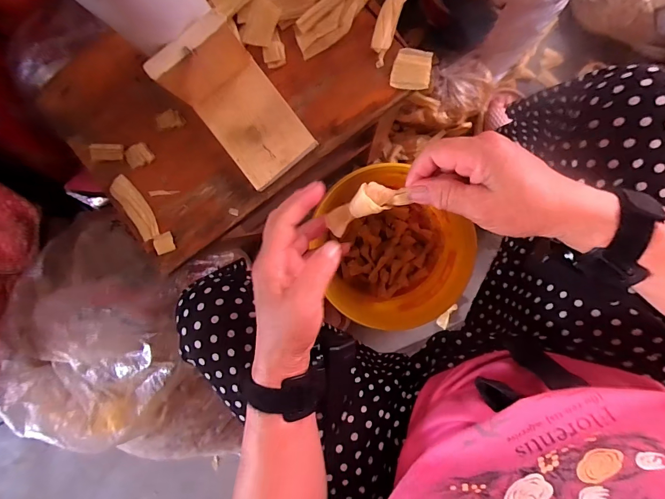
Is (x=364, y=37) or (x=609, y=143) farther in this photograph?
(x=364, y=37)

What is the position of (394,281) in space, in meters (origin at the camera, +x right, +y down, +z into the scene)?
(0.122, 0.063, 0.723)

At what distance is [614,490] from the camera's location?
0.622 ft

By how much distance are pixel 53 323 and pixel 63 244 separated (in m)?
0.20

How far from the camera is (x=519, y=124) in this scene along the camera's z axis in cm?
48.8

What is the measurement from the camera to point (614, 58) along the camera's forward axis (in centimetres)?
72.9

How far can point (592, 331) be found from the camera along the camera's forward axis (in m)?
0.35

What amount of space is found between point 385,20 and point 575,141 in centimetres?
21.3

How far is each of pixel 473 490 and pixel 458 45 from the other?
2.275 ft

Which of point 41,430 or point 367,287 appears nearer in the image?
point 41,430

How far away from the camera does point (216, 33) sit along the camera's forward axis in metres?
0.30

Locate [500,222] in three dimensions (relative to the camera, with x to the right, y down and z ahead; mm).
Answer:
(119, -19, 258)

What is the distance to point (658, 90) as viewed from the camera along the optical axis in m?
0.30

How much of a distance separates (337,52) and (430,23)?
1.287 ft

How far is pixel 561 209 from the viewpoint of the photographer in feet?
0.81

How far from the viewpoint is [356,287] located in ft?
2.41

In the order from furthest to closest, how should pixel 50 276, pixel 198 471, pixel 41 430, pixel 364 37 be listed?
pixel 198 471 > pixel 50 276 > pixel 41 430 > pixel 364 37

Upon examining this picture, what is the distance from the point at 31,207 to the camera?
596 mm

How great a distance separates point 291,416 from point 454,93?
64.2cm

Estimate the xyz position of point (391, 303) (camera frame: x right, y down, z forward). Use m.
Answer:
(0.109, 0.100, 0.675)

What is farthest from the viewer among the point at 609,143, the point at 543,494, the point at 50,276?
the point at 50,276

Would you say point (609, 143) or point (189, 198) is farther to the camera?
point (189, 198)

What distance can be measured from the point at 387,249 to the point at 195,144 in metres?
0.44
